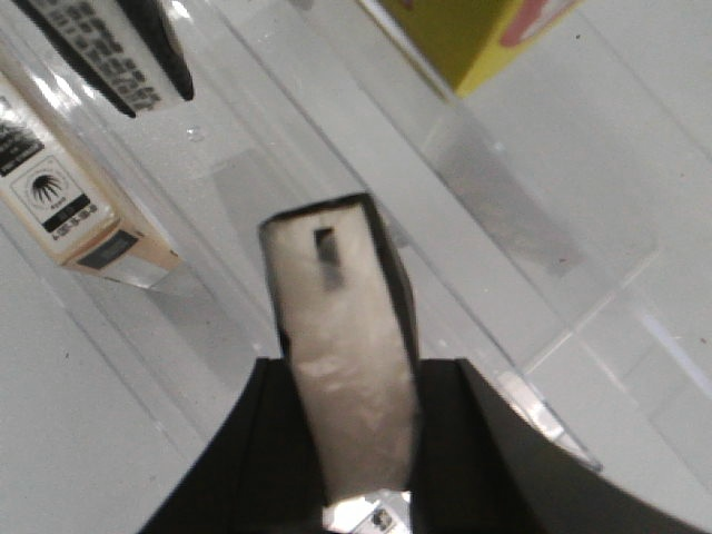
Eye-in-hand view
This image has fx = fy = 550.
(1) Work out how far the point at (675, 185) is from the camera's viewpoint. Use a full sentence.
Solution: The camera is separated from the point at (675, 185) by 28.2 cm.
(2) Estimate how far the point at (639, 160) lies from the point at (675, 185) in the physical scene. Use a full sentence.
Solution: distance from the point at (675, 185) to the point at (639, 160) is roughly 2.2 cm
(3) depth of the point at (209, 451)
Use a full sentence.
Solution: The z-distance from the camera to the point at (209, 451) is 8.6 cm.
